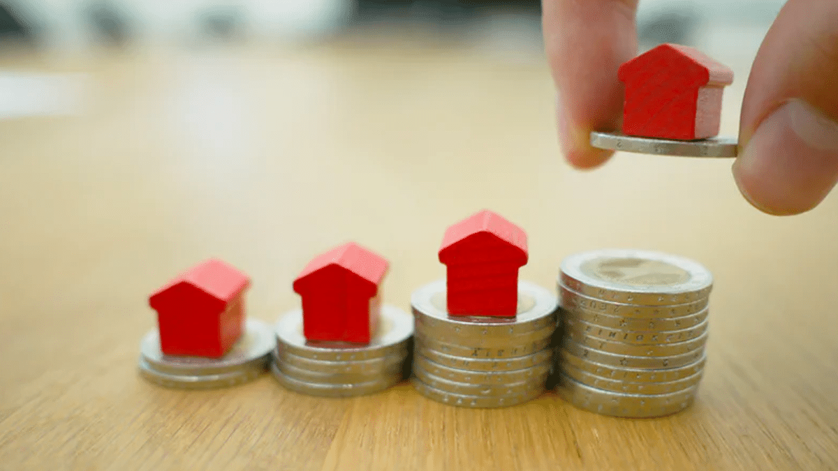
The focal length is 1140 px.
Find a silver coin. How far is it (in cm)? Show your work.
Pixel: (635, 278)
Opposite edges: (561, 271), (711, 282)
Span in pixels = √((711 - 561)² + (282 - 271)²) = 150 px
Actual span ≈ 2.6 cm
Distance = focal length × actual span / span in pixels = 1140 × 2.6 / 150 = 19.8 cm
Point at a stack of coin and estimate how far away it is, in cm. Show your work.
Pixel: (632, 332)
Opposite edges: (625, 416), (638, 251)
Span in pixels = √((638 - 625)² + (416 - 251)²) = 166 px
Actual span ≈ 2.8 cm
Distance = focal length × actual span / span in pixels = 1140 × 2.8 / 166 = 19.2 cm
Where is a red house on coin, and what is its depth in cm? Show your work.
Pixel: (673, 94)
Opposite edges: (625, 99), (732, 81)
Span in pixels = √((732 - 625)² + (99 - 81)²) = 109 px
Actual span ≈ 1.8 cm
Distance = focal length × actual span / span in pixels = 1140 × 1.8 / 109 = 18.8 cm
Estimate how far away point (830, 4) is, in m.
0.16
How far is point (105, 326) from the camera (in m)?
0.23
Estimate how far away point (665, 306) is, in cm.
19.3
